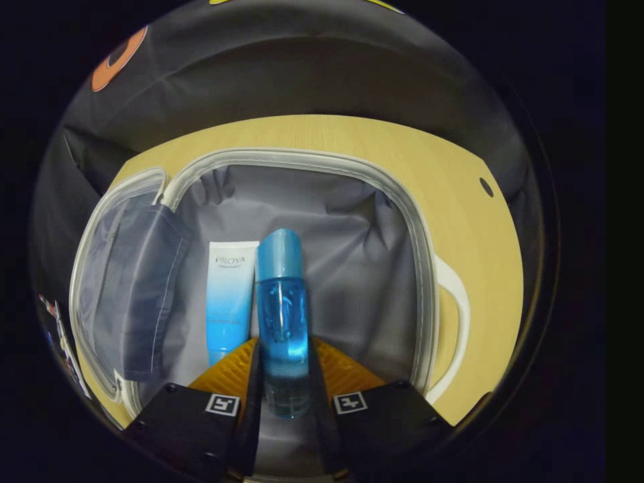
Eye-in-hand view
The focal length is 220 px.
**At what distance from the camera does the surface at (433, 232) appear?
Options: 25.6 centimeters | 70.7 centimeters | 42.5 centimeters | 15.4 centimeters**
25.6 centimeters

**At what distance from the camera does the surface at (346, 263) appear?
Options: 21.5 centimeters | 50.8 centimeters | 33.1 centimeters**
21.5 centimeters

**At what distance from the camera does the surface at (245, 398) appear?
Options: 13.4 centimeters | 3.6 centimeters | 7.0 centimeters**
7.0 centimeters

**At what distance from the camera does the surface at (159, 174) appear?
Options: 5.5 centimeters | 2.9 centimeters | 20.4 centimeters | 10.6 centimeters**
20.4 centimeters

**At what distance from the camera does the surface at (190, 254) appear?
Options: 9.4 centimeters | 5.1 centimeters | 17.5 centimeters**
17.5 centimeters

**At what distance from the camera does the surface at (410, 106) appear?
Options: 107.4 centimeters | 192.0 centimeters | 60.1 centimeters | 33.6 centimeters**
33.6 centimeters

